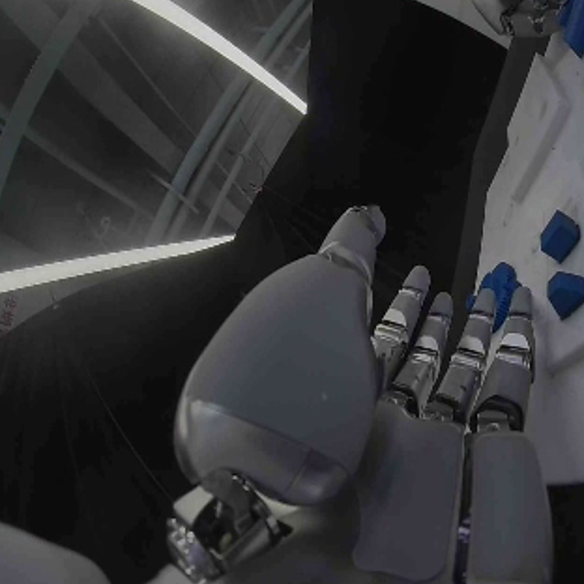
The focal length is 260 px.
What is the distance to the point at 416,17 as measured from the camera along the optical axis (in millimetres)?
744

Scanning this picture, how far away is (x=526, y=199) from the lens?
0.151m

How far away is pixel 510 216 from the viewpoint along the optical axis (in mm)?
181

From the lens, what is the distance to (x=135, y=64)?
1.730 m

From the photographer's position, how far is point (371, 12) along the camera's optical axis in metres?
0.866

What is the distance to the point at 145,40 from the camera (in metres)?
1.661

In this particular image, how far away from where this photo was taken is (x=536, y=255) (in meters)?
0.121

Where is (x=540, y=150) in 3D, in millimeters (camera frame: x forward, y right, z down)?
(125, 201, -86)

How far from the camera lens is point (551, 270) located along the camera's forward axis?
10.0 centimetres

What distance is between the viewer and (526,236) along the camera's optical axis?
14.0cm
